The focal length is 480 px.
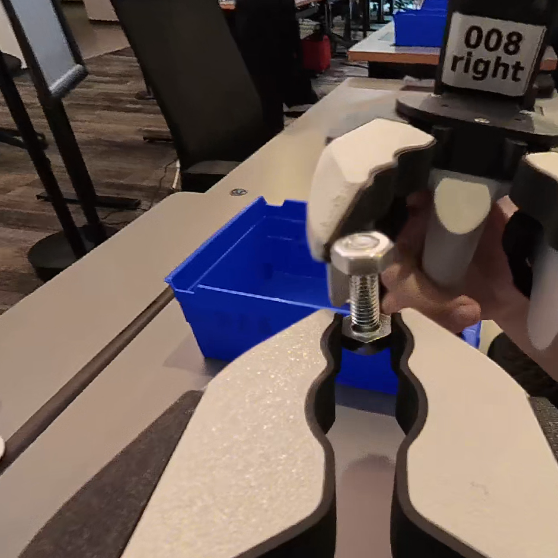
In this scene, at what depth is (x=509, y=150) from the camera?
18.0cm

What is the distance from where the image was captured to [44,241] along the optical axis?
2.310m

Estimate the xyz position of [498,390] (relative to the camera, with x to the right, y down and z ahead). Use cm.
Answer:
(4.5, 2.2, 8.8)

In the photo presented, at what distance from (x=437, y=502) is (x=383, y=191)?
0.100 m

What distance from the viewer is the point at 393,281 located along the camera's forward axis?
0.721 feet

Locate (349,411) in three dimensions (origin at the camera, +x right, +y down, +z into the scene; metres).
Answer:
(0.072, 0.128, 0.440)

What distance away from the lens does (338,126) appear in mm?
1385

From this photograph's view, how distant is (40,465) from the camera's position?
432mm

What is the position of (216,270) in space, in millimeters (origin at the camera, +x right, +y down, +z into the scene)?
(-58, -5, 547)

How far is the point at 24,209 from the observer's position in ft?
9.360

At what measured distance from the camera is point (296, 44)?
2586 mm

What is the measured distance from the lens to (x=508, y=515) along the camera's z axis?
0.062m

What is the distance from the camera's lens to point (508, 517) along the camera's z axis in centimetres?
6.1
